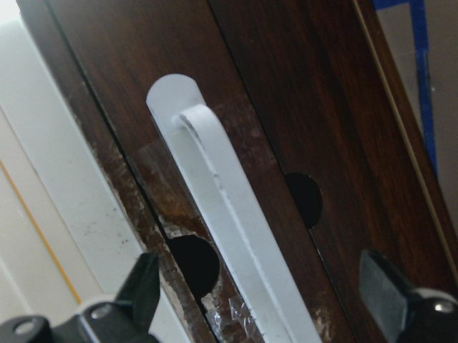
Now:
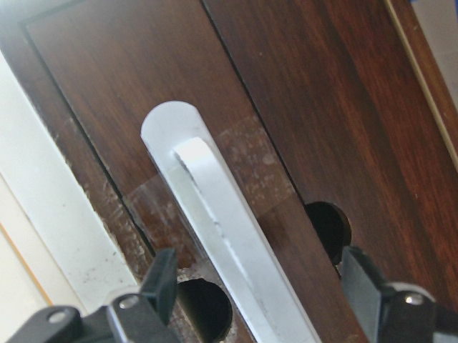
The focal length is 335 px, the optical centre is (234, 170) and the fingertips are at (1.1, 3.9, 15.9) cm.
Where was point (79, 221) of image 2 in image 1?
[84, 177]
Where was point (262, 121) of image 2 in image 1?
[251, 100]
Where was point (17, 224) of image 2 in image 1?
[25, 177]
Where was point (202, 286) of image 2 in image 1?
[194, 241]
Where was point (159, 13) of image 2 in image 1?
out of view
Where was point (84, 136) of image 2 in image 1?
[94, 99]
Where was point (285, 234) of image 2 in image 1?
[268, 198]
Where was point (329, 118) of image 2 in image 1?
[307, 102]
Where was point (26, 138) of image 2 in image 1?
[39, 96]
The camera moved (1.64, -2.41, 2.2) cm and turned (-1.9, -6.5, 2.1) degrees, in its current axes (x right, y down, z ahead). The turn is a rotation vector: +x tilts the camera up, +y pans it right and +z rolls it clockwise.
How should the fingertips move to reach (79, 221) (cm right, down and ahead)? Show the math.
In image 1: (84, 177)
Lens distortion: small
Corrected for the turn = (84, 177) rotated by (1.9, 6.5, -2.1) degrees = (128, 170)
Disparity in y = 170 − 221 = -51 px
Pixels from centre = 170 − 170 = 0 px
Depth = (focal length × move down − pixels from centre × move ahead) / disparity = (335 × (-2.41) − 0 × 2.2) / (-51) = (-807.35 − 0) / (-51) = -807.35 / (-51) = 15.8 cm
Right of the camera = (x − centre x) × depth / focal length = (79 − 234) × 15.8 / 335 = -7.3 cm
Down from the camera = (y − centre y) × depth / focal length = (221 − 170) × 15.8 / 335 = 2.4 cm
From the fingertips = (right, down, depth) − fingertips = (-7.3, 2.4, 15.8) − (1.1, 3.9, 15.9) = (-8.4, -1.5, -0.1) cm
Between the fingers? no
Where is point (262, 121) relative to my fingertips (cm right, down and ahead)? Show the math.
In image 1: (251, 100)
Lens distortion: small
Corrected for the turn = (251, 100) rotated by (1.9, 6.5, -2.1) degrees = (287, 86)
Disparity in y = 86 − 121 = -35 px
Pixels from centre = 86 − 170 = -84 px
Depth = (focal length × move down − pixels from centre × move ahead) / disparity = (335 × (-2.41) − (-84) × 2.2) / (-35) = (-807.35 − (-184.8)) / (-35) = -622.55 / (-35) = 17.8 cm
Right of the camera = (x − centre x) × depth / focal length = (262 − 234) × 17.8 / 335 = 1.5 cm
Down from the camera = (y − centre y) × depth / focal length = (121 − 170) × 17.8 / 335 = -2.6 cm
From the fingertips = (right, down, depth) − fingertips = (1.5, -2.6, 17.8) − (1.1, 3.9, 15.9) = (0.4, -6.5, 1.9) cm
Between the fingers? no
